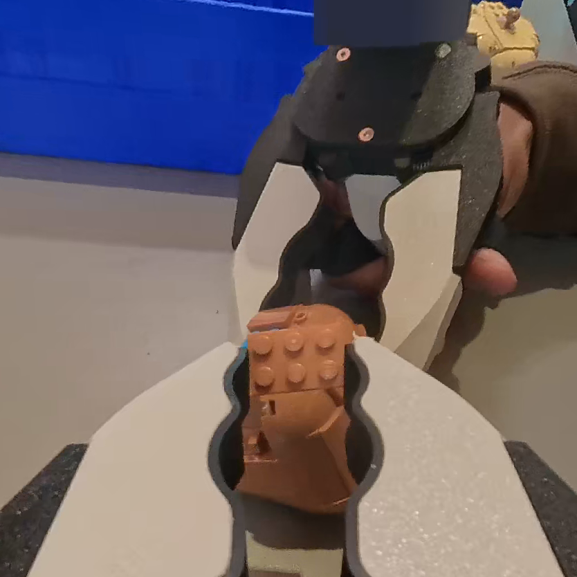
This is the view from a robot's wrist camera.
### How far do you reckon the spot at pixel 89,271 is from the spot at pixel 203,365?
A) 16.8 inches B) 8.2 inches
B

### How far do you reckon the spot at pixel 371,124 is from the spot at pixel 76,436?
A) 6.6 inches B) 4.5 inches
A

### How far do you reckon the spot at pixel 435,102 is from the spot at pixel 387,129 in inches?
0.8 inches

